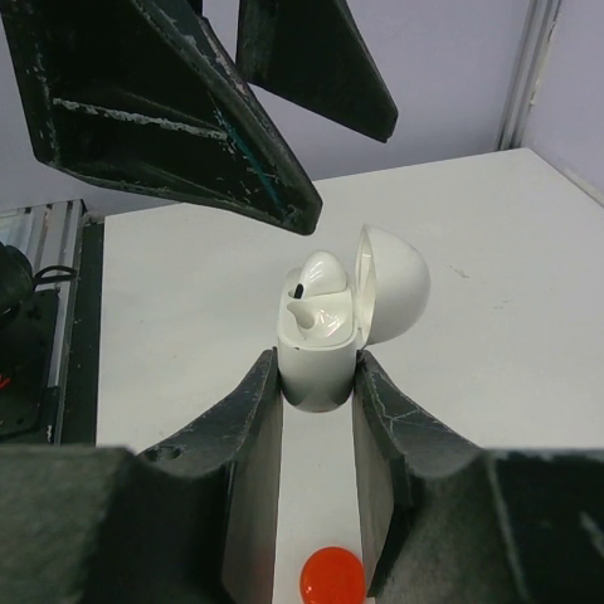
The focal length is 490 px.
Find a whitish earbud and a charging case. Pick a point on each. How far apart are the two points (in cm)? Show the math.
Whitish earbud: pixel (324, 276), depth ≈ 13.6 cm
Charging case: pixel (330, 324), depth ≈ 12.4 cm
Offset in the image plane ≈ 1.3 cm
Depth offset = 13.6 − 12.4 = 1.2 cm
Straight-line distance = √(offset in the image plane² + depth offset²) = √(1.3² + 1.2²) = 1.8 cm
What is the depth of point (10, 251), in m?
0.443
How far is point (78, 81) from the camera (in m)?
0.133
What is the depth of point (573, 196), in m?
0.730
